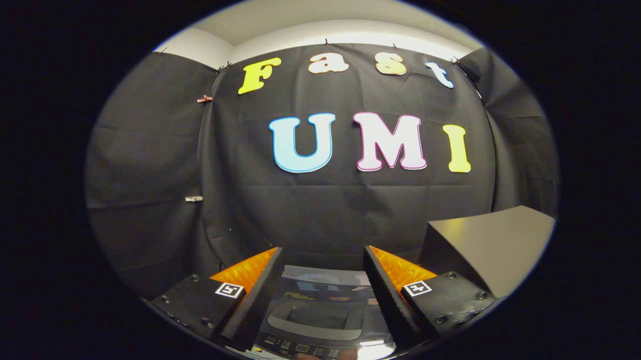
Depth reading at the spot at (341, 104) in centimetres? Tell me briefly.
Somewhere near 59.7 centimeters.
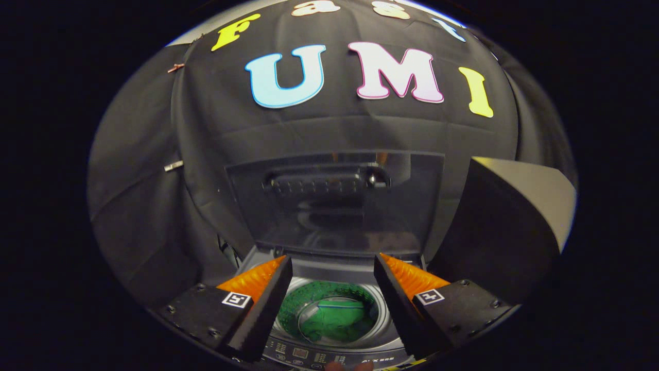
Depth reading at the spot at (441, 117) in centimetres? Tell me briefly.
Somewhere near 49.5 centimeters.
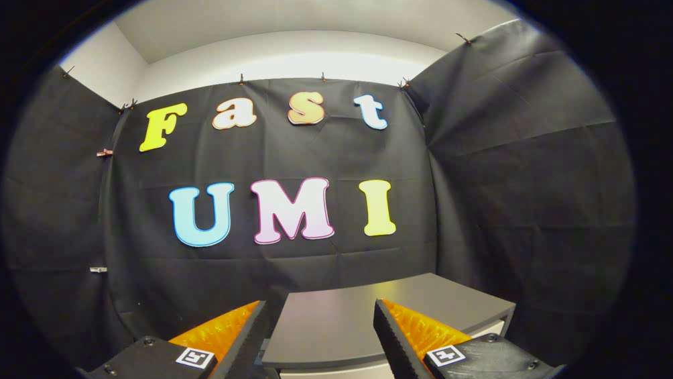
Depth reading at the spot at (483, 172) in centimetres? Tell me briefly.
Somewhere near 77.7 centimeters.
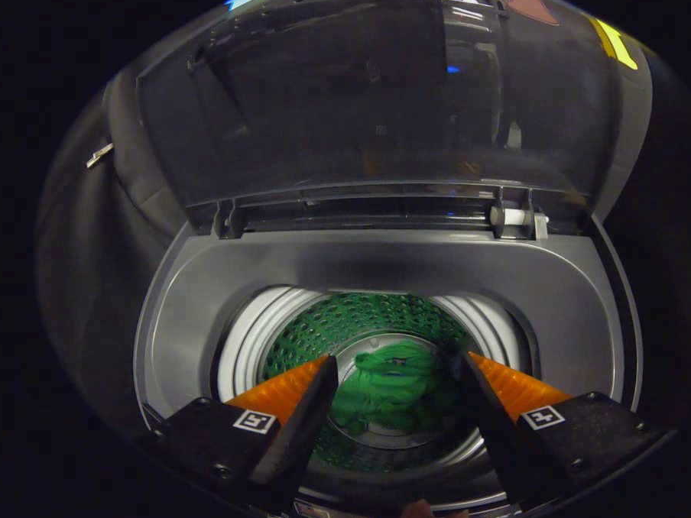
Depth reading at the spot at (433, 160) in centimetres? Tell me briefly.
Somewhere near 13.3 centimeters.
